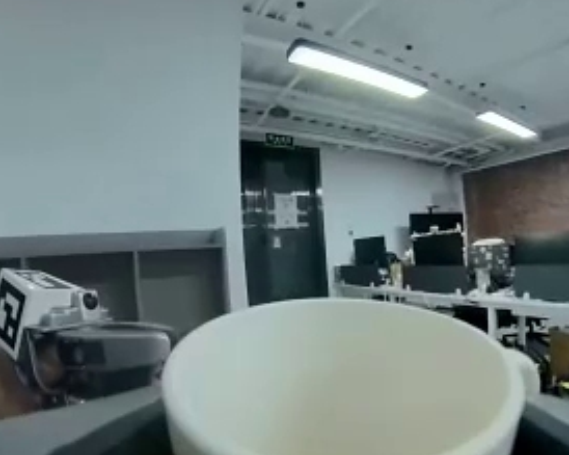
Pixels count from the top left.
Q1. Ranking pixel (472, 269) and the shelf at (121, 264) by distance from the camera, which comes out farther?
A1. pixel (472, 269)

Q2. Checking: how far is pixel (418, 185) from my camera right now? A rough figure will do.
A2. about 17 ft

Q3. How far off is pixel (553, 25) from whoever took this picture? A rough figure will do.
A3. about 6 ft

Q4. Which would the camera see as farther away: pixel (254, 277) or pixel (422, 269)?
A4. pixel (254, 277)

